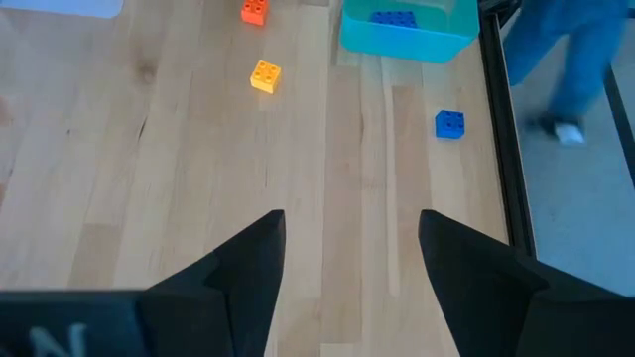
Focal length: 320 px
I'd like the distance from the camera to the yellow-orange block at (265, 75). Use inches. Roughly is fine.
17
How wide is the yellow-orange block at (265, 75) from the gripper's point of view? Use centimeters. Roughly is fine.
4
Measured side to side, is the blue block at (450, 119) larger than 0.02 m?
Yes.
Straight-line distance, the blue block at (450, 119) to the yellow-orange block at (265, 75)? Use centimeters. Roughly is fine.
26
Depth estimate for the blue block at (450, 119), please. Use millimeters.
439
